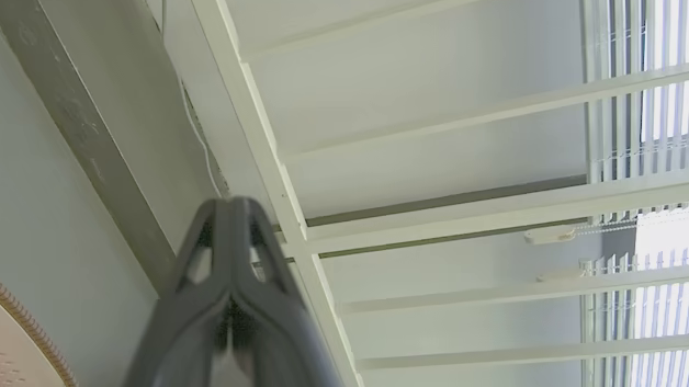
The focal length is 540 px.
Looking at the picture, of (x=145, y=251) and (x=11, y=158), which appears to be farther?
(x=145, y=251)

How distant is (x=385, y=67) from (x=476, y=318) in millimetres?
552

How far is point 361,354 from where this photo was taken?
129.5cm

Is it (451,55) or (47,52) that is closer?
(47,52)

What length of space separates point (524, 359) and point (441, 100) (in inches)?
22.38

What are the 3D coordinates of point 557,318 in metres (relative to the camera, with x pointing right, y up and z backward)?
(0.413, -0.248, -1.195)

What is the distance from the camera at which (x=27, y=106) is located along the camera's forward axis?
2.110 feet

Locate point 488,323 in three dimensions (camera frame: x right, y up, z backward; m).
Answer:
(0.289, -0.270, -1.214)

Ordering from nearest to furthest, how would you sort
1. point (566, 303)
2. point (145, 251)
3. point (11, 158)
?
point (11, 158) → point (145, 251) → point (566, 303)

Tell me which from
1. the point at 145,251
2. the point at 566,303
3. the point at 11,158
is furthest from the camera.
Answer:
the point at 566,303

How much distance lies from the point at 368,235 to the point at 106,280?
0.470 m

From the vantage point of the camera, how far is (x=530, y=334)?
1.226 meters

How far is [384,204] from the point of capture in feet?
3.866

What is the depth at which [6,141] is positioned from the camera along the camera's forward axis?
0.592 m

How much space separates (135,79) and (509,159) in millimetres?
704

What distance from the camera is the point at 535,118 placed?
3.470ft

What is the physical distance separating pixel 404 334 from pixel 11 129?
3.026 ft

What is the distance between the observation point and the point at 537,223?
98.0cm

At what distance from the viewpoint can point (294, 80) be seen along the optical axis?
106.1cm

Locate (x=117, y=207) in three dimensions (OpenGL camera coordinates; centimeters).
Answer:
(-35.2, -2.3, -79.3)

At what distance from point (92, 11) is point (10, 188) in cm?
30.2

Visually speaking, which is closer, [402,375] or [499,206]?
[499,206]

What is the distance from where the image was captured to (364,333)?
4.095ft
